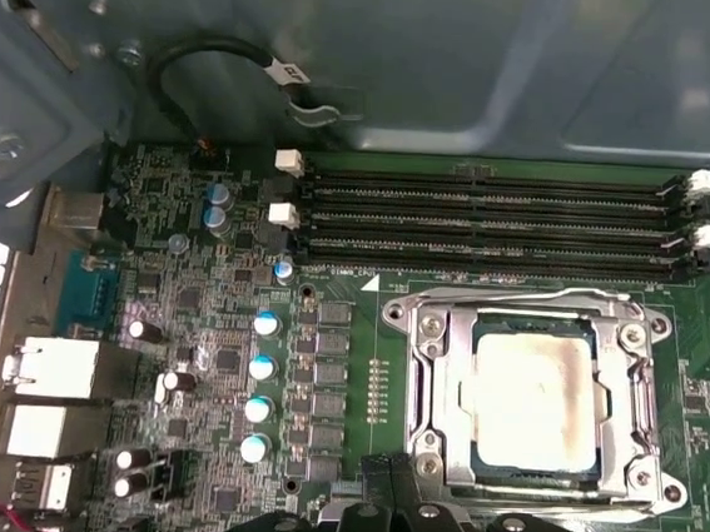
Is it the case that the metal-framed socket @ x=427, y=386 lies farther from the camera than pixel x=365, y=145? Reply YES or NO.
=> NO
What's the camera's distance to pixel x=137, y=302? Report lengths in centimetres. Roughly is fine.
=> About 18 cm.
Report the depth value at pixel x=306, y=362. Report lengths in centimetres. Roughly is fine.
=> I'd estimate 17 cm.
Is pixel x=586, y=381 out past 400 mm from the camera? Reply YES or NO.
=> NO
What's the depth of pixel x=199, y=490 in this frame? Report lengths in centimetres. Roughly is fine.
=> The depth is 16 cm.
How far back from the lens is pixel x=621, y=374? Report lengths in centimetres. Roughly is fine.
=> Estimated at 16 cm.
